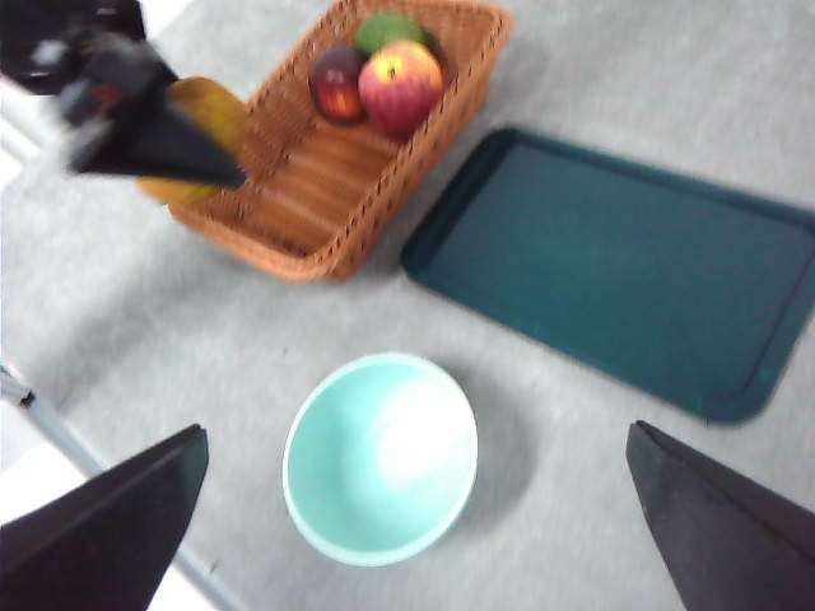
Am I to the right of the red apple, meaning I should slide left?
yes
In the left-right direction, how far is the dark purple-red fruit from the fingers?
Around 2.7 in left.
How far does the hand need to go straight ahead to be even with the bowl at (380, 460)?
Around 8.7 in to go.
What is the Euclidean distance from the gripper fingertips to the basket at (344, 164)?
About 17.0 in straight-line.
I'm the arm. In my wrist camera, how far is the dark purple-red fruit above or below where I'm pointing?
Estimate: 2.8 in up.
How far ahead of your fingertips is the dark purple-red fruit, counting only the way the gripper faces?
That'd be 16.8 in.
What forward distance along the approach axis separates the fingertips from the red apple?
About 14.9 in.
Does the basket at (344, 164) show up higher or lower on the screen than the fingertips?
In the picture, the basket at (344, 164) appears higher than the fingertips.
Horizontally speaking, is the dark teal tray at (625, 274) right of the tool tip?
yes
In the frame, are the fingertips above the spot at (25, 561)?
Yes.
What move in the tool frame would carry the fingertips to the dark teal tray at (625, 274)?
It's 5.6 in right, 2.1 in down and 10.7 in forward in the gripper's frame.
